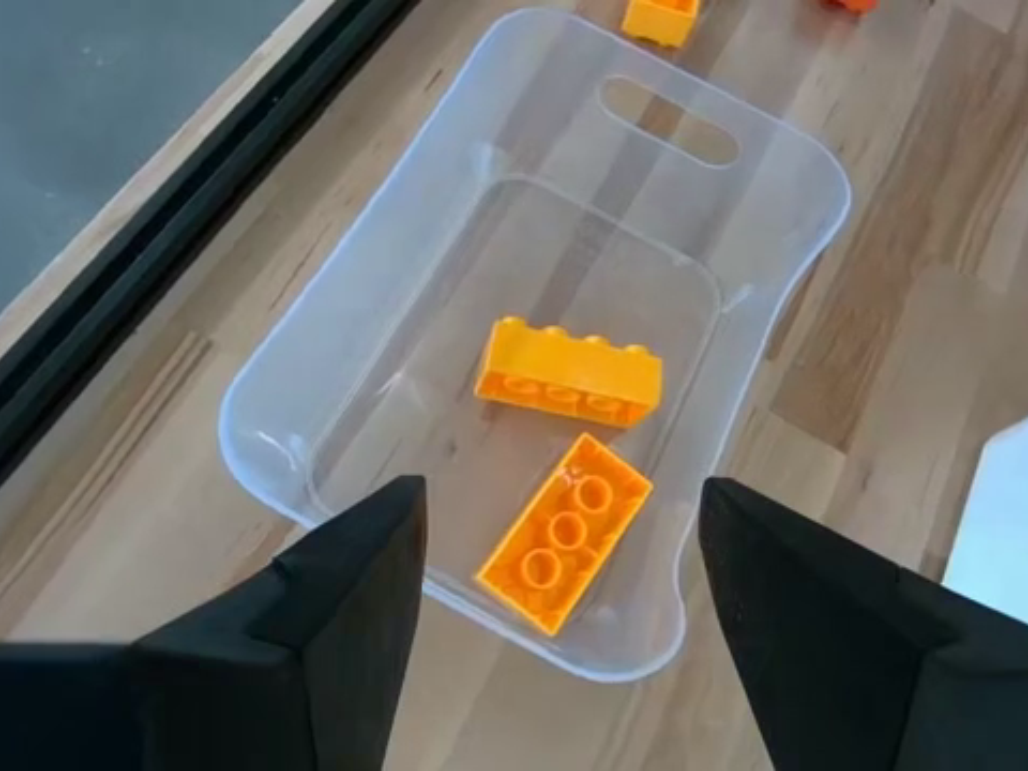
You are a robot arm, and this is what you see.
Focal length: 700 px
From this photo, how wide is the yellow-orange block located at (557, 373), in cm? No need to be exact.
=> ~3 cm
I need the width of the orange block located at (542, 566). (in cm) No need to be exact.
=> ~3 cm
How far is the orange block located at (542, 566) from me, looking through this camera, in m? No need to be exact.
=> ~0.24 m
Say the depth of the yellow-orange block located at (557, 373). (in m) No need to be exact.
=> ~0.25 m
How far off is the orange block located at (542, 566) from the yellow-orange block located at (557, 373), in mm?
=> ~68 mm
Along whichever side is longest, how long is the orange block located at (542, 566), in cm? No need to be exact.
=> ~6 cm
